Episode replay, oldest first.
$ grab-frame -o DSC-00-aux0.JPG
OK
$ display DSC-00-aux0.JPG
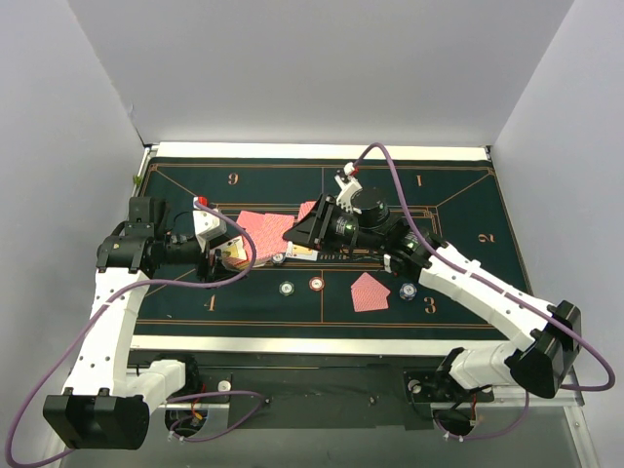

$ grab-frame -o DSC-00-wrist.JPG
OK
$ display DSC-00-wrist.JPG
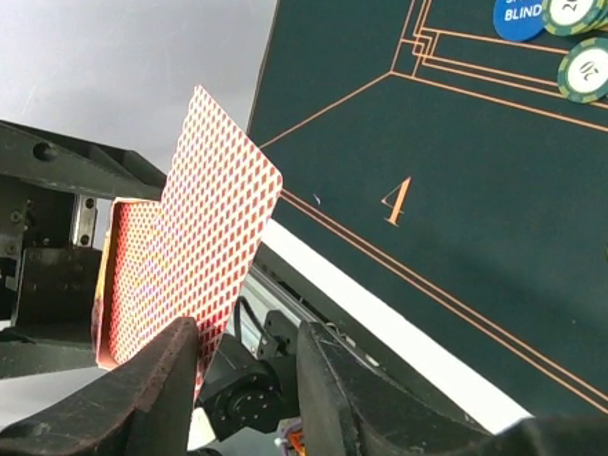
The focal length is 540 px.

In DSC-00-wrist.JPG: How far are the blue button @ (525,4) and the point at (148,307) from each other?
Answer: 350 mm
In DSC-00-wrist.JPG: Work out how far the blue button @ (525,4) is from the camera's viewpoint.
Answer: 397 mm
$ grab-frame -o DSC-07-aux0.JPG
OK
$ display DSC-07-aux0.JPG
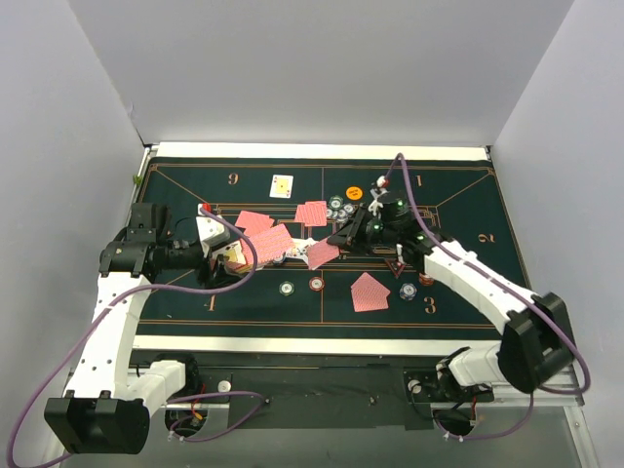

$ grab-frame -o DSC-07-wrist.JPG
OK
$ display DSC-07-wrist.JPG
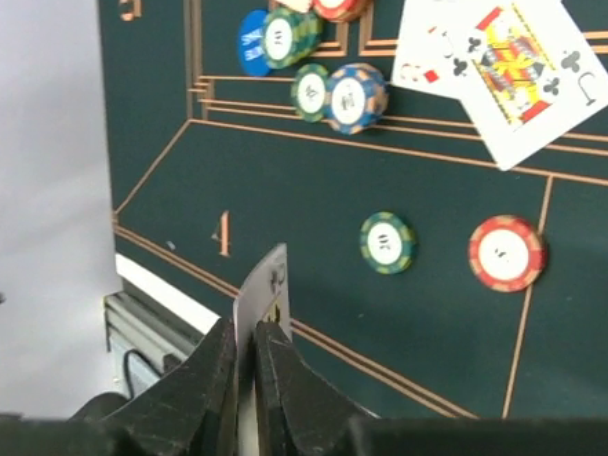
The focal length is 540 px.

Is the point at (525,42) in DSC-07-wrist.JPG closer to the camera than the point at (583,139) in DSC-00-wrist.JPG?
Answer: yes
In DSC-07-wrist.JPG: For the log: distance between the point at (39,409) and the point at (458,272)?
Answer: 689 mm
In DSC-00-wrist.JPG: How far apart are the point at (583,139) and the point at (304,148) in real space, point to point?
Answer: 296 mm
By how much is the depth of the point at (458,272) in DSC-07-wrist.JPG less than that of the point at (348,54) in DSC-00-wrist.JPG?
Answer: 224 mm
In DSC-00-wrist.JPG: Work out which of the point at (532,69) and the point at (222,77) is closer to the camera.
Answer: the point at (532,69)
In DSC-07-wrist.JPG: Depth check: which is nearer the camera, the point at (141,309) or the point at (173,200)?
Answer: the point at (173,200)
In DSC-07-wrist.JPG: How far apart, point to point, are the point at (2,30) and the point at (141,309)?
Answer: 379 mm
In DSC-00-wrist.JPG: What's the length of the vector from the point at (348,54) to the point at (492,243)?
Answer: 245 mm
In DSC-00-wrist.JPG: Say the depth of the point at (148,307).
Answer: 178 mm
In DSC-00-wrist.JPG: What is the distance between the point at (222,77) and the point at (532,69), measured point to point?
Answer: 381 mm
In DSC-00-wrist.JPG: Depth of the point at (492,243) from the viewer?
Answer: 414 mm
